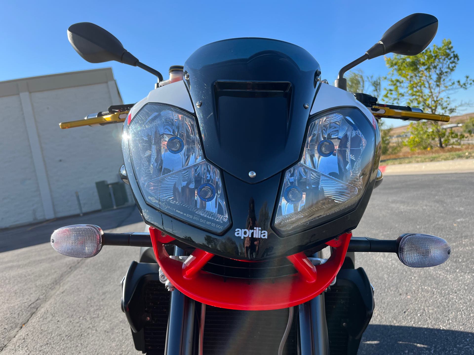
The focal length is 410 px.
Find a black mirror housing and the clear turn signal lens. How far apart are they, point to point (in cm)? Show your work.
Black mirror housing: at (97, 44), depth ≈ 82.0 cm
Clear turn signal lens: at (77, 240), depth ≈ 66.2 cm
Offset in the image plane ≈ 37.0 cm
Depth offset = 82.0 - 66.2 = 15.8 cm
Distance = √(offset in the image plane² + depth offset²) = √(37.0² + 15.8²) = 40.2 cm
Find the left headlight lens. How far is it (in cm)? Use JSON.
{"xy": [176, 168], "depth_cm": 58.7}
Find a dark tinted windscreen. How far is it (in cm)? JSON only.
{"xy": [252, 102], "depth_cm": 60.2}
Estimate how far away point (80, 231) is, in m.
0.667
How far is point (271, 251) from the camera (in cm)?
52.7
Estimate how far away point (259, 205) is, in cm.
53.1
